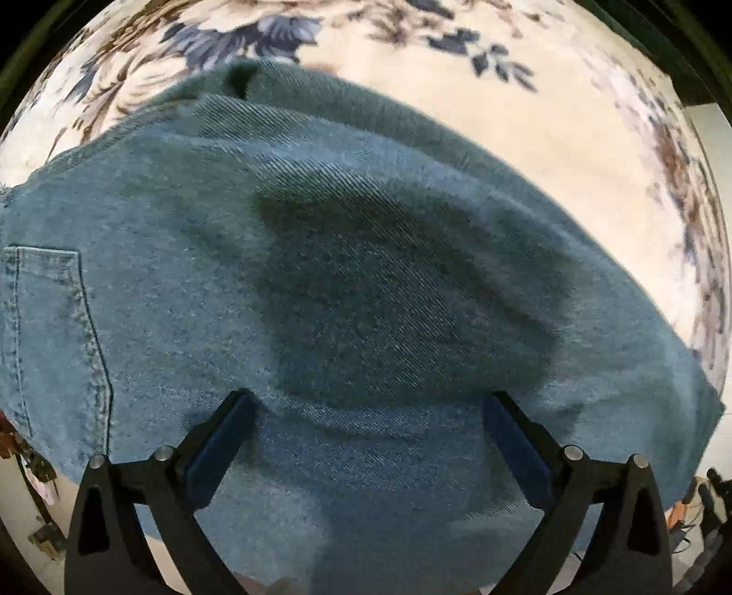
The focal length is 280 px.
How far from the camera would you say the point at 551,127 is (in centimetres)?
14.0

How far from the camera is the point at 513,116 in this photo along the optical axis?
0.14 meters

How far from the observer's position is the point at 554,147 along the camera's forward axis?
140mm

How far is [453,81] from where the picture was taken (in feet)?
0.44
